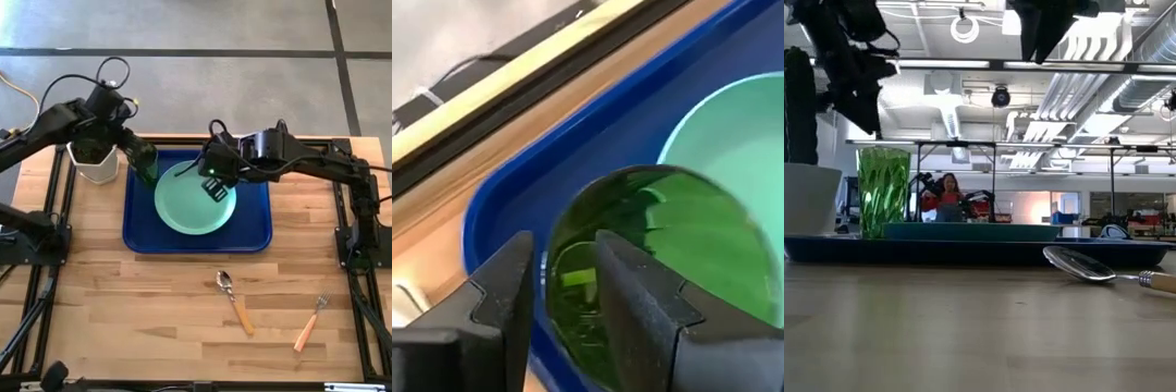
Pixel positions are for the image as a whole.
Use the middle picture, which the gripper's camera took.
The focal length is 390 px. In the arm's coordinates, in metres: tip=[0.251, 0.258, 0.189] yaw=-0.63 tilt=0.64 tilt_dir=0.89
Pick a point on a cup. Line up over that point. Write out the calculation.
Cup: at (712, 244)
Where the gripper would land: (558, 261)
Gap right in the picture ~ 0.065 m
Gap up in the picture ~ 0.008 m
Picture right, in the arm's axes = (cos(yaw), sin(yaw)) = (cos(-0.63), sin(-0.63)) = (0.808, -0.589)
Picture up, in the arm's axes = (-sin(yaw), cos(yaw)) = (0.589, 0.808)
Move = gap right * picture right + gap up * picture up = 0.065 * (0.808, -0.589) + 0.008 * (0.589, 0.808) = (0.057, -0.032) m
New position = tip + move = (0.251, 0.258) + (0.057, -0.032) = (0.308, 0.226) m
Distance to move = sqrt(0.057**2 + (-0.032)**2) = 0.065 m
Lined up before moving (within 0.02 m)? 0.065 >= 0.02, so no
